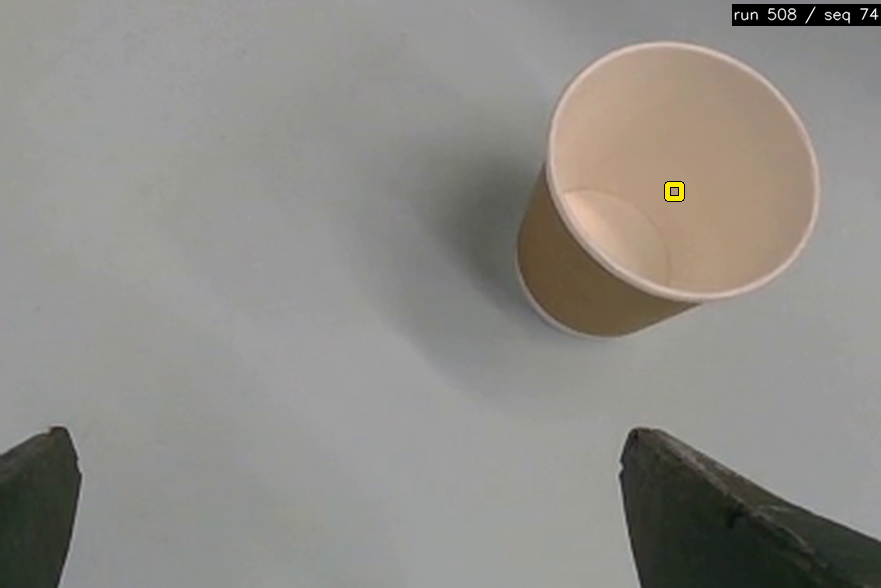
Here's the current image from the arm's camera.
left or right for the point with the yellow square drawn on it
right
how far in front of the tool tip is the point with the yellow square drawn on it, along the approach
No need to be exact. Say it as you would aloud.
one hundred ninety-one millimetres
